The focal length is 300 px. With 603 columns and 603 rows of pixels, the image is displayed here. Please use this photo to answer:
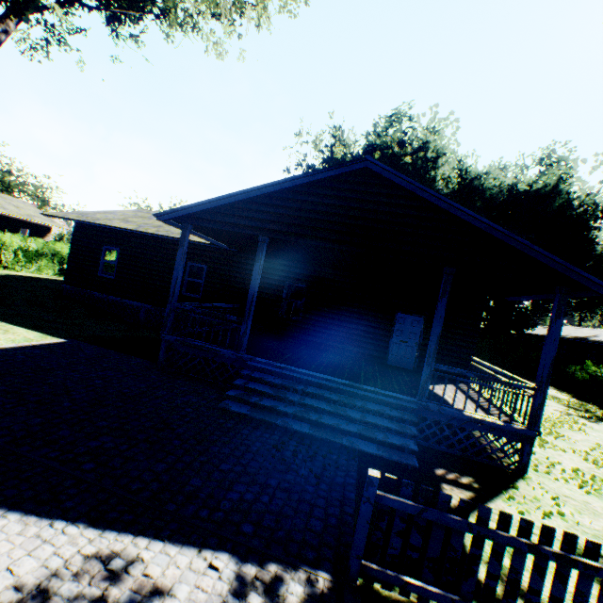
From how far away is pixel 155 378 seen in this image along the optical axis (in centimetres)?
835

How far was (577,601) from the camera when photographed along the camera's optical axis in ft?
9.68

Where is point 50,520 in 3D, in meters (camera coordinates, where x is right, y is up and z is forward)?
(-2.81, -2.45, 3.38)

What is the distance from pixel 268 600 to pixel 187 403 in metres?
4.82

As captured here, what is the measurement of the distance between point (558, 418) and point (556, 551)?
1394 centimetres

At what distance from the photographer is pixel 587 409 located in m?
16.8

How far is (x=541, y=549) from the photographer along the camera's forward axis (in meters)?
2.99

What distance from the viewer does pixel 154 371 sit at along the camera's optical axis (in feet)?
29.0

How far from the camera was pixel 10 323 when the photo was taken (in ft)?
35.2

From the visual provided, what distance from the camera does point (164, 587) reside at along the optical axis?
291cm

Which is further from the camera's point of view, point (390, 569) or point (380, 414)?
point (380, 414)

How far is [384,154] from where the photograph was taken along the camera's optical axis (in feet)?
134

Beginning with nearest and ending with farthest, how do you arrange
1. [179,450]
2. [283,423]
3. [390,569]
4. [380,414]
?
[390,569], [179,450], [283,423], [380,414]

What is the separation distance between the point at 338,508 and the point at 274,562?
56.7 inches

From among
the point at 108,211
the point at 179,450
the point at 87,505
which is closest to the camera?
the point at 87,505

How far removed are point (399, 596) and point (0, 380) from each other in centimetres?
826

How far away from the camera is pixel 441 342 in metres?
12.1

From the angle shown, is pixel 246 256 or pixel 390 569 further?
pixel 246 256

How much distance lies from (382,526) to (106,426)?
4953 mm

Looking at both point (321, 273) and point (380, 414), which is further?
point (321, 273)

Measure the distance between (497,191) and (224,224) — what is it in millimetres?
41350

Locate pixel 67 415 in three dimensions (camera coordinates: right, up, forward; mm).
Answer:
(-4362, -2115, 5617)

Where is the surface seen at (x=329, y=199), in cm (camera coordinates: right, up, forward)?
(75, 277, 816)
